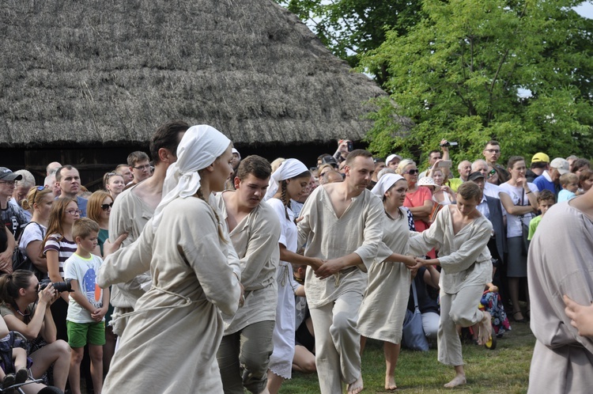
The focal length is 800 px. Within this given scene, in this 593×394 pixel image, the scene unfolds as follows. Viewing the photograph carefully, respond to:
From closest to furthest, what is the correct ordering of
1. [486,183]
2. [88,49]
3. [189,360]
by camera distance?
[189,360] < [486,183] < [88,49]

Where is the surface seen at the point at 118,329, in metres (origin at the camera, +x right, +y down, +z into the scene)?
(-1.12, 0.84, 5.06)

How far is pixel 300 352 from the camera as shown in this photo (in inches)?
343

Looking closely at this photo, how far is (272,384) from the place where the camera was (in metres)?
6.69

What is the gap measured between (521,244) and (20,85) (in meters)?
10.3

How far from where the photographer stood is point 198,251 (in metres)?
3.88

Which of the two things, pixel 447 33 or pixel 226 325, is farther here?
pixel 447 33

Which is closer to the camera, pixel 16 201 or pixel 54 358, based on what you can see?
pixel 54 358

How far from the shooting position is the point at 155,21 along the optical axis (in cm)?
1895

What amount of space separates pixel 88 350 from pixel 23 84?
9749 mm

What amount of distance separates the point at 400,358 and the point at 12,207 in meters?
4.77

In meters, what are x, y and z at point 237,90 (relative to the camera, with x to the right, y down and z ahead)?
(-1.33, -2.41, 18.16)

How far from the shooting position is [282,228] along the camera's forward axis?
6629 mm

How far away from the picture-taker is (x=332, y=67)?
782 inches

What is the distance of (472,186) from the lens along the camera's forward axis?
8.56 m

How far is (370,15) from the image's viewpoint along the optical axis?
29172 mm

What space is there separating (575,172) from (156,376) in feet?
33.0

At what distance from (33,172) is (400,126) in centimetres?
746

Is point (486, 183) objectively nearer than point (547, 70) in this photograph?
Yes

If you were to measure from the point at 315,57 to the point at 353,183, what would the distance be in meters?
13.3

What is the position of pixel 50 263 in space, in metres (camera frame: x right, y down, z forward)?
(-2.33, 0.63, 7.61)

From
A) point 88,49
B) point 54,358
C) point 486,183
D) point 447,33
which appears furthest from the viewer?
point 88,49

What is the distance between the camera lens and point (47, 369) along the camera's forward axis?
23.1 ft
